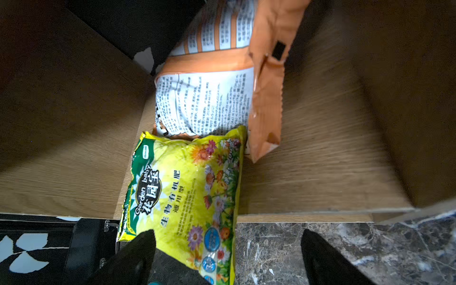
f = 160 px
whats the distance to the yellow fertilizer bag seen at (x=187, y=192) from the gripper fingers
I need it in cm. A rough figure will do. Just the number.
4
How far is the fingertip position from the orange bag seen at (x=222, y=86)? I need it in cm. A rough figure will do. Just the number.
10
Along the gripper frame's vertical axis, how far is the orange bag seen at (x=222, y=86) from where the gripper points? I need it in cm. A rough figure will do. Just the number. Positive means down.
-7
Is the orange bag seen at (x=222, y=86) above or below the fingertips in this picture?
above
